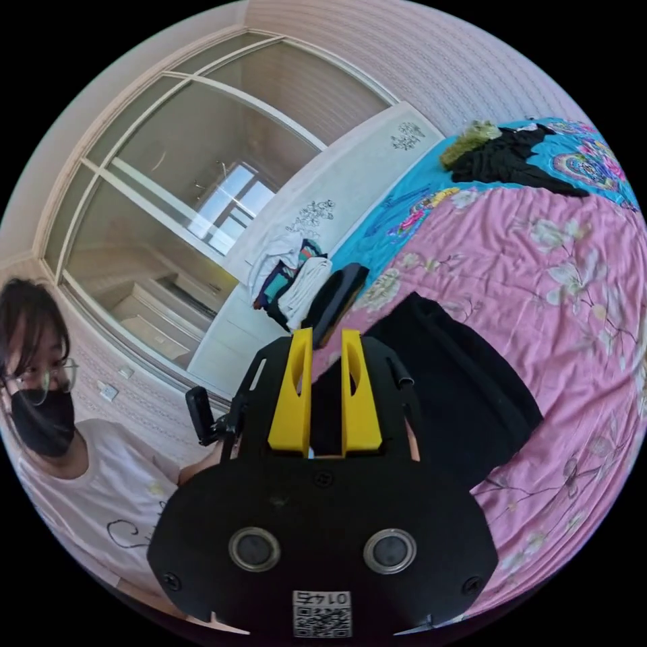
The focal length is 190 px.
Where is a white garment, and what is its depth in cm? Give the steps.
Position in the image: (295, 302)
Opposite edges: (286, 317), (321, 257)
Apparent span = sqrt((321 - 286)^2 + (317 - 257)^2) = 69 px
Real span: about 31.2 cm
Depth = focal length * real span / apparent span = 190 * 31.2 / 69 = 85.9 cm
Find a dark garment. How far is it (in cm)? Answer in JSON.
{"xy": [477, 412], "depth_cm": 22.0}
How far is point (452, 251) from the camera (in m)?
0.447
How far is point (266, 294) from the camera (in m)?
0.790
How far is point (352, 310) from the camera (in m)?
0.708
